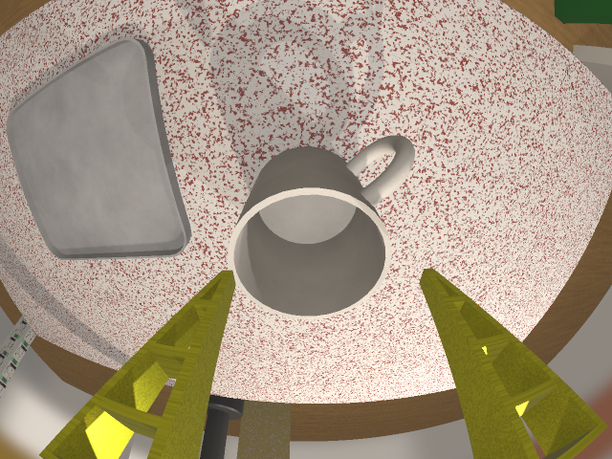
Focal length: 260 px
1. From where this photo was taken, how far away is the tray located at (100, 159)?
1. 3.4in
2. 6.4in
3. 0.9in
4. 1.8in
2. 6.4in
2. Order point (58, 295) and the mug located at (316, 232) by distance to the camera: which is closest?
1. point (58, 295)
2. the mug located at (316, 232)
2. the mug located at (316, 232)
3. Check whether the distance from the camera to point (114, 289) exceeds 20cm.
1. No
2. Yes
2. Yes
